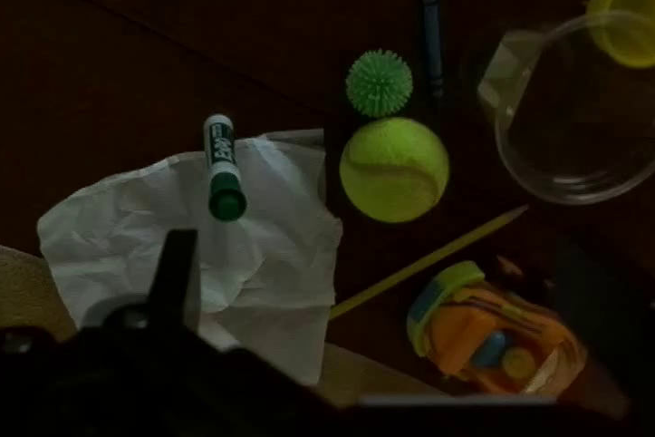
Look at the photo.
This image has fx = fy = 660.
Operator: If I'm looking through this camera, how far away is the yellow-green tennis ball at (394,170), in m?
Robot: Approximately 0.377 m.
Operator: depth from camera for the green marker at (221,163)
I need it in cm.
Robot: That's 34.0 cm.
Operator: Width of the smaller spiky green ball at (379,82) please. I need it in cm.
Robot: I'd estimate 4.0 cm.
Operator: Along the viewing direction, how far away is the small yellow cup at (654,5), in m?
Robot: It's 0.396 m away.
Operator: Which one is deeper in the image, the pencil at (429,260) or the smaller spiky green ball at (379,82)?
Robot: The farther one is the pencil.
